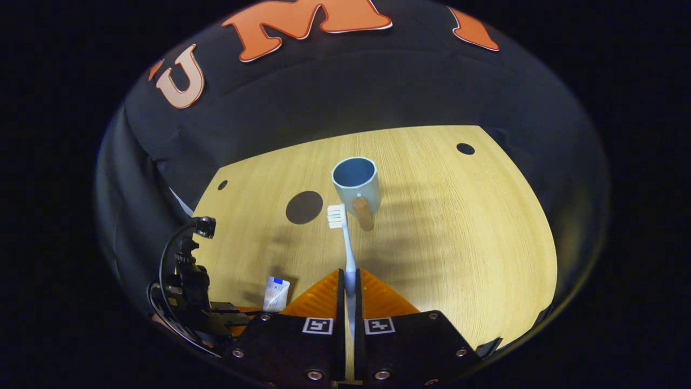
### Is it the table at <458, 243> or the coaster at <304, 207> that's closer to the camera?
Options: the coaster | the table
the table

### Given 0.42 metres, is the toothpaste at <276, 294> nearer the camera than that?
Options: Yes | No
Yes

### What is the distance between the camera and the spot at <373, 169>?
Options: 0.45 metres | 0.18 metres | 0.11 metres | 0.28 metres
0.28 metres

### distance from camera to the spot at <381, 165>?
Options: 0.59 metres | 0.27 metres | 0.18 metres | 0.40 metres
0.40 metres

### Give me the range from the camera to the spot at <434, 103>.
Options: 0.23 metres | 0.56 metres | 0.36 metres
0.36 metres

